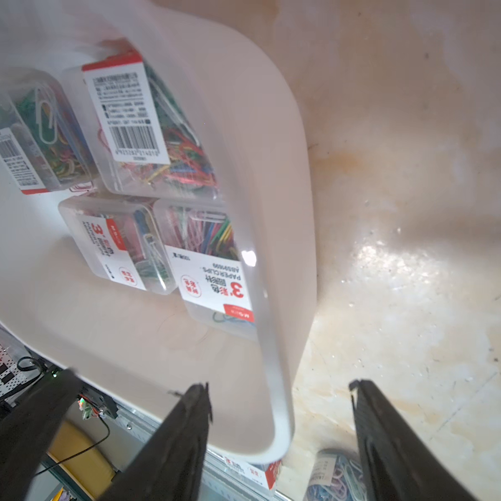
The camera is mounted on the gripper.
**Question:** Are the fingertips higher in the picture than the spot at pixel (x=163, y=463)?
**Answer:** Yes.

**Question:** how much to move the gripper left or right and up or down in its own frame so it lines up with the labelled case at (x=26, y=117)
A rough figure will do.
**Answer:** The alignment correction needed for the labelled case at (x=26, y=117) in the gripper frame is 12 centimetres left and 8 centimetres up.

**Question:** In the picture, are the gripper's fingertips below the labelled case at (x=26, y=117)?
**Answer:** Yes.

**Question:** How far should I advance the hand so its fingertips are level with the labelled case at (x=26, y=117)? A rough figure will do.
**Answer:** Approximately 8 centimetres.

